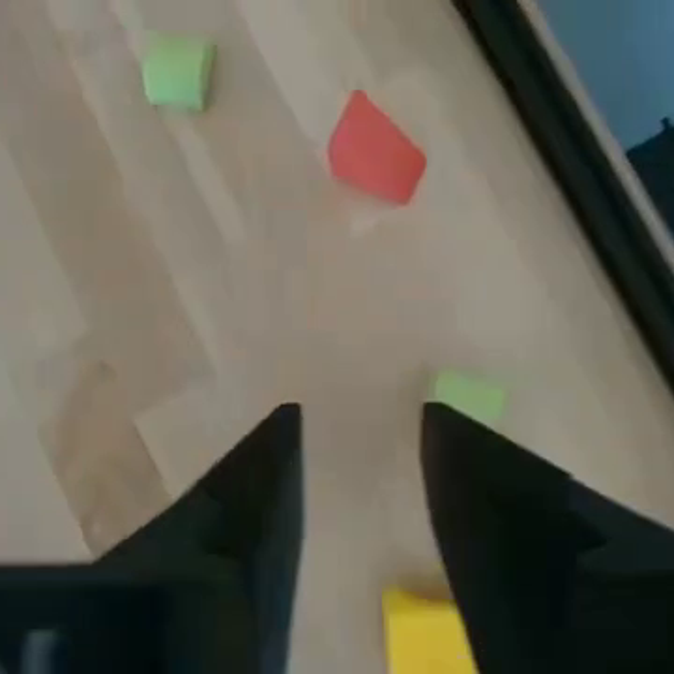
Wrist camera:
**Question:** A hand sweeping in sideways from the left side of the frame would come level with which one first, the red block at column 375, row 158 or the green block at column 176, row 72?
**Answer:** the green block

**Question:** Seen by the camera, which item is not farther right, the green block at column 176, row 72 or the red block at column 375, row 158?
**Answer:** the green block

